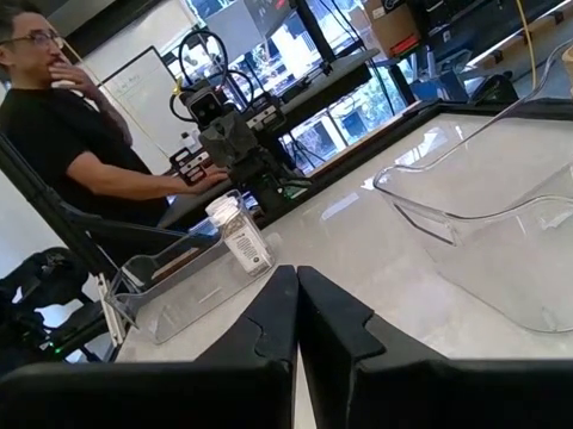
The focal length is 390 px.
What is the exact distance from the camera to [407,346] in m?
0.06

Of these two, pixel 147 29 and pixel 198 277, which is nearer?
pixel 198 277

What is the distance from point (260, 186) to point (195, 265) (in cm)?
20.3

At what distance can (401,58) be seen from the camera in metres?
2.48

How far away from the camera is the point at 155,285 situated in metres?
0.78

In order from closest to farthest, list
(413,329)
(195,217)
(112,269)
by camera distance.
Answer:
(413,329) < (112,269) < (195,217)

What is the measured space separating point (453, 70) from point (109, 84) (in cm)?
266.1

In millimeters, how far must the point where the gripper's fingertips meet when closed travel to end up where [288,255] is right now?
487

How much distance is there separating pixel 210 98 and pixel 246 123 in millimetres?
68

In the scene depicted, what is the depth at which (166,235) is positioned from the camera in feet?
2.55

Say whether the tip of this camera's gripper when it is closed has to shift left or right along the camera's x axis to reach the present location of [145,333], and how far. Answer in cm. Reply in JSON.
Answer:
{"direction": "left", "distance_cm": 23.4}

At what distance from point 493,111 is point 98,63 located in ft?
11.47

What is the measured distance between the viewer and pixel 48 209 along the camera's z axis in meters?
0.70

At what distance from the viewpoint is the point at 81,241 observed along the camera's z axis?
730 mm

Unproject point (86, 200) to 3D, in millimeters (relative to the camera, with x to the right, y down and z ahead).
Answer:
(-502, -34, 937)

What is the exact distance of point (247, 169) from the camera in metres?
0.73

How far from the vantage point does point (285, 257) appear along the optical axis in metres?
0.60

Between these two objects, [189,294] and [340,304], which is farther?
[189,294]

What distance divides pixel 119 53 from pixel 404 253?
11.616 ft

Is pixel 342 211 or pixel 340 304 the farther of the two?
pixel 342 211

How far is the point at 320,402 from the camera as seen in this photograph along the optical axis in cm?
8.0

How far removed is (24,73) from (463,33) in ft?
8.38

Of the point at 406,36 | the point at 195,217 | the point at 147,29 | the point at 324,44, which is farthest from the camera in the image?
the point at 147,29

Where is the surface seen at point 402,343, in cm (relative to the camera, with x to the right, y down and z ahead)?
(1.9, 2.1, 6.4)

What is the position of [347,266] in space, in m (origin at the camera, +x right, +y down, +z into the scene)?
(0.074, 0.063, 0.477)

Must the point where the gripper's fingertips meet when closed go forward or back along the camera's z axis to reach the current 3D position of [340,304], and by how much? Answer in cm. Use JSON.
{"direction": "back", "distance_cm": 3.0}

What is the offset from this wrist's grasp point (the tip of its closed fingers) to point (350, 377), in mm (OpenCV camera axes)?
(7, 7, -48)
